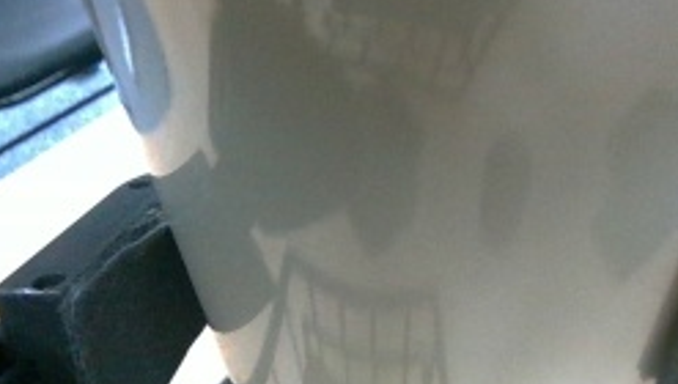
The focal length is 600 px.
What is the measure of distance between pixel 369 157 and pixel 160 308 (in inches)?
1.67

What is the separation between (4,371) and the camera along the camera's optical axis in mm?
69

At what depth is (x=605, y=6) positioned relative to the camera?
4.3cm

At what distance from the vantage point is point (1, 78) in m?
0.81

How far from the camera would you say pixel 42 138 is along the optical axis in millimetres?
1181

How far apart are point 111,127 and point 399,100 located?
0.39 meters

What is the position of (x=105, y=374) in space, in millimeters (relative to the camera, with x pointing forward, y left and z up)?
(74, 27, -21)

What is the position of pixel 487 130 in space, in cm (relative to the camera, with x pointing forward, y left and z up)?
(5.1, -1.3, 0.5)

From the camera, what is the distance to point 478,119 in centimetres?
5.0

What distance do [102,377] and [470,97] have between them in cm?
5.4

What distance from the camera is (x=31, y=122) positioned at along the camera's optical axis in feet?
3.97

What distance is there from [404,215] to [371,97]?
0.01 meters

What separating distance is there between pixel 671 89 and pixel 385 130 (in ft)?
0.08

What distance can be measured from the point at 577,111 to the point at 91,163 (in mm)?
378

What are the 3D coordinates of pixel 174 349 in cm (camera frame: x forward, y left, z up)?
(8.7, 2.3, -2.2)

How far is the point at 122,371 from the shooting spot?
0.08 metres

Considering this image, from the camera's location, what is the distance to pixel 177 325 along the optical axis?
0.09 meters

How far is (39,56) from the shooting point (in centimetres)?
83.0
